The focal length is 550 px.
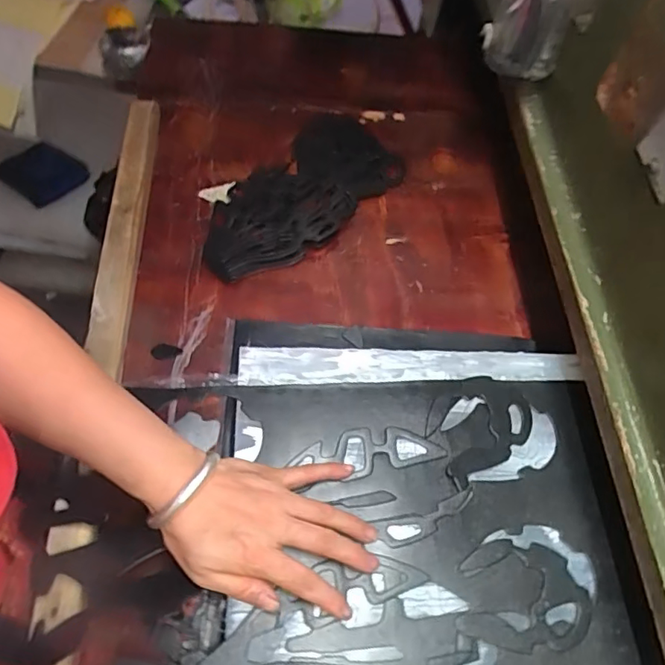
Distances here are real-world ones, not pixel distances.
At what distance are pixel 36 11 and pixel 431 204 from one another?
83.5 centimetres

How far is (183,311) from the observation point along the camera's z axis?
55.5 centimetres

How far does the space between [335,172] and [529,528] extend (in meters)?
0.435

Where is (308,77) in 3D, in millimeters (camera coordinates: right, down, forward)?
(-32, -338, 735)

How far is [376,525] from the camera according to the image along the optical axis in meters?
0.427

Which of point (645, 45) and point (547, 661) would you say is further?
point (645, 45)

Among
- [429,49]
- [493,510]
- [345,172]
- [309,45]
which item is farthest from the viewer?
[429,49]

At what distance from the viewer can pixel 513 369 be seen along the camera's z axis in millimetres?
516

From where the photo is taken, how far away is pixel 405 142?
2.398 feet

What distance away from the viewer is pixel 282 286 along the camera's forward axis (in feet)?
1.936

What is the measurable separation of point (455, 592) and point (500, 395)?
175mm

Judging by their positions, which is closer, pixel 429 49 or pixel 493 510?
pixel 493 510

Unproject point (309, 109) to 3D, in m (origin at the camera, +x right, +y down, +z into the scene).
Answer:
(-0.030, -0.288, 0.713)

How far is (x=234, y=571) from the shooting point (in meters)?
0.378

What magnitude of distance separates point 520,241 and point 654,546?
38.5 cm

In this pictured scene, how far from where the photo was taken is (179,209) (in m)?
0.622

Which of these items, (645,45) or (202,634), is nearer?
(202,634)

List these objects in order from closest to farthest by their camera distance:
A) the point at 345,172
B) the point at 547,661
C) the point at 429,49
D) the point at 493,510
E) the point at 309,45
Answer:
1. the point at 547,661
2. the point at 493,510
3. the point at 345,172
4. the point at 309,45
5. the point at 429,49

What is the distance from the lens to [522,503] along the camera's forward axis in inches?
17.74

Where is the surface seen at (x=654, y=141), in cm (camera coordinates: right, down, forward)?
(25.1, -14.9, 43.2)

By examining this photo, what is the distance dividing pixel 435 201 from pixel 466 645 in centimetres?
47.8

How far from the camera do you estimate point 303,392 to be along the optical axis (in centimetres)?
47.5

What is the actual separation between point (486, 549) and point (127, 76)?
74.6 centimetres
